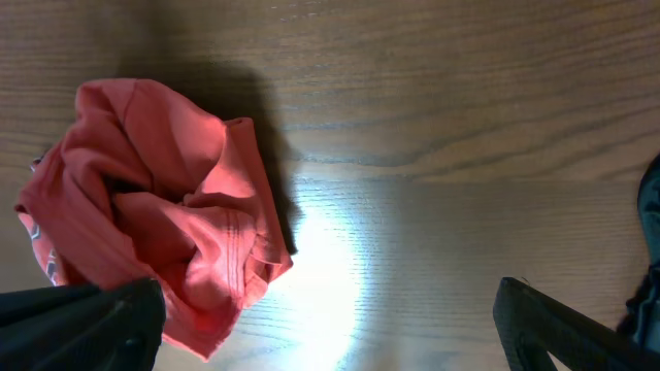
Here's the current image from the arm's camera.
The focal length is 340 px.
Please report the left/right offset of the coral cloth seen at (145,199) from the gripper.
Answer: left 13.6 centimeters
What's the approach-axis offset to the coral cloth seen at (145,199) from the fingertips?
Answer: 14.8 centimeters
